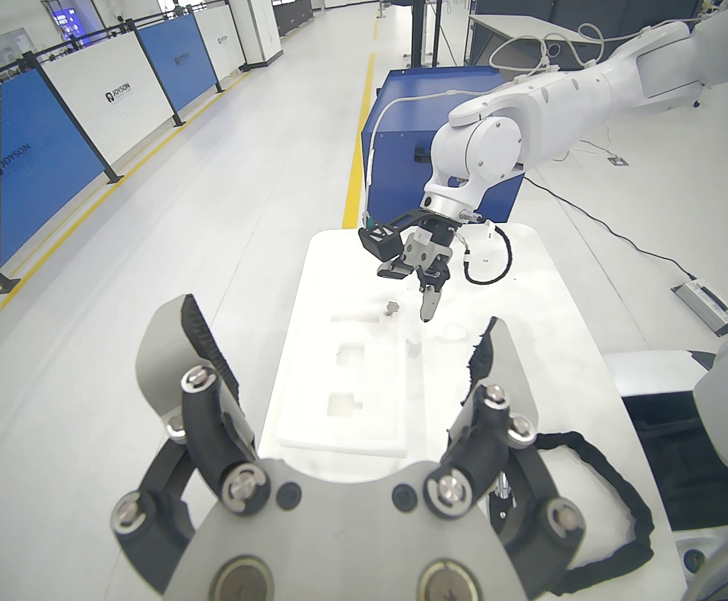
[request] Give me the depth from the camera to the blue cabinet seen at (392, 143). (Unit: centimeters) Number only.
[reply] 66.3
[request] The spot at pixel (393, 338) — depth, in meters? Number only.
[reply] 0.502
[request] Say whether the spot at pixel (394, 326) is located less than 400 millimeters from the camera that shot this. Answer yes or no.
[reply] No
